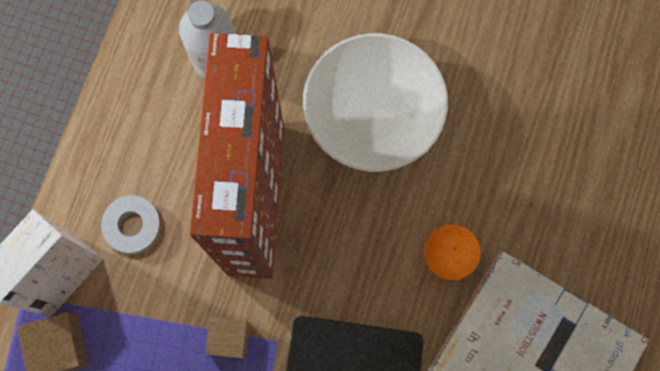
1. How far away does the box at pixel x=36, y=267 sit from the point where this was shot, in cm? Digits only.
96.7
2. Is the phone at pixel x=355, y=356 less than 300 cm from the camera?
yes
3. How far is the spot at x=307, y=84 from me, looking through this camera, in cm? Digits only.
113.7
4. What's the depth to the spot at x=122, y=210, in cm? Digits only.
113.8
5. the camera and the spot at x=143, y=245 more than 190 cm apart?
no
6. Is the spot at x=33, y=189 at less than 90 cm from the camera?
no
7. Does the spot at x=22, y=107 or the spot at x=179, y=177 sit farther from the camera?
spot at x=22, y=107
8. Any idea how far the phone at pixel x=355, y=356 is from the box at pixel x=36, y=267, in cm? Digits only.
38.6
